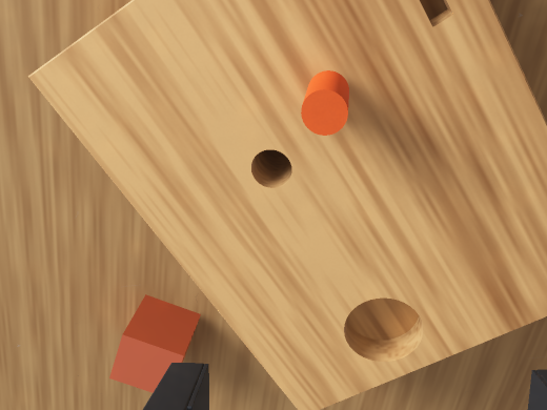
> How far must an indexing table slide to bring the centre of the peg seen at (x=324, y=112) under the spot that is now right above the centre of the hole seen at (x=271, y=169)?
Approximately 3 centimeters.
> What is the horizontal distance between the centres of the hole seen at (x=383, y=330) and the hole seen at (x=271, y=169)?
Approximately 8 centimeters.
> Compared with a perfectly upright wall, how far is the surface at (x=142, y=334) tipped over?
Approximately 1°.
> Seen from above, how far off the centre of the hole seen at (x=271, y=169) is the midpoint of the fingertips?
Approximately 6 centimeters.
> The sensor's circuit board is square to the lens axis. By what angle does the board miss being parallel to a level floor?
Approximately 26°.
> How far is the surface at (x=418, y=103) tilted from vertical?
Approximately 90°.
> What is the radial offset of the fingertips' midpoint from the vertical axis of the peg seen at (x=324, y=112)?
Approximately 7 centimeters.
